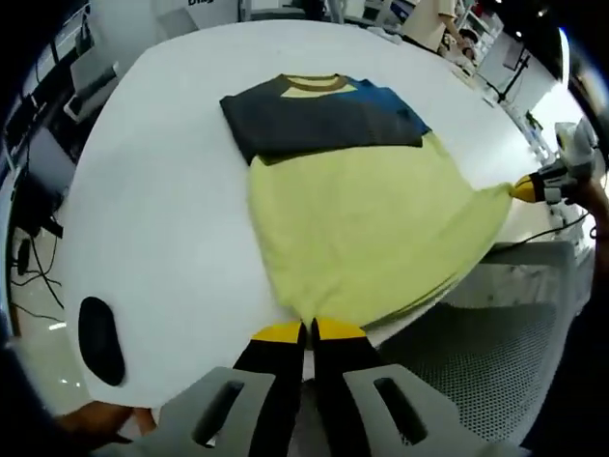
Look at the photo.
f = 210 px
What is the depth value of the garment at pixel (x=362, y=218)? Roughly is fine. Write numbers in words. eight inches
What is the depth value of the big white desk at pixel (x=169, y=180)? Roughly is fine. Write numbers in words. eight inches
What is the depth value of the spot at pixel (x=425, y=178)? Roughly is fine. Write numbers in words. ten inches
What is the depth value of the spot at pixel (x=437, y=250)? Roughly is fine. Write numbers in words. eight inches
What is the depth value of the spot at pixel (x=257, y=345)? Roughly is fine. Write numbers in words. three inches
